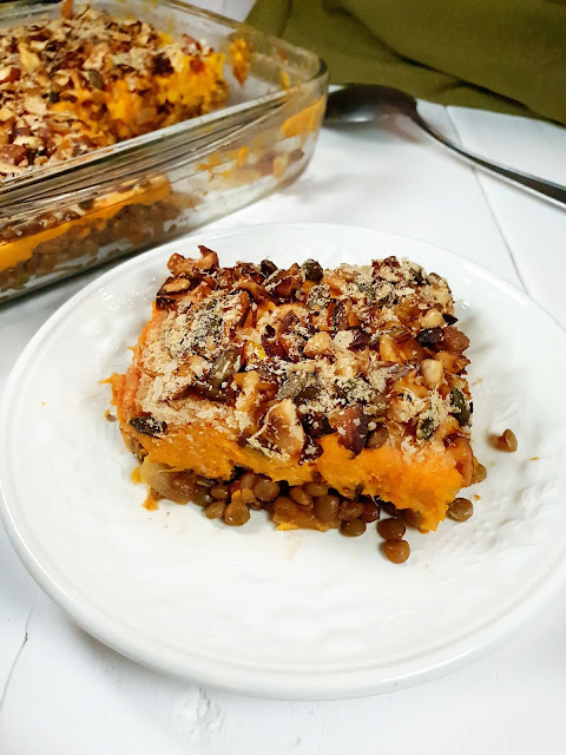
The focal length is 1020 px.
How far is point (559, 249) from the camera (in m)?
0.498
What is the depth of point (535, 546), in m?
0.321
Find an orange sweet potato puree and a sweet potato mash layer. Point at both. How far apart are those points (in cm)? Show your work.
Orange sweet potato puree: pixel (334, 461), depth ≈ 33.5 cm
Sweet potato mash layer: pixel (300, 392), depth ≈ 33.4 cm
Gap across the image ≈ 2.5 cm
Depth gap = 33.5 − 33.4 = 0.1 cm
Distance = √(gap across the image² + depth gap²) = √(2.5² + 0.1²) = 2.5 cm
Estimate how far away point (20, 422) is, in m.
0.350
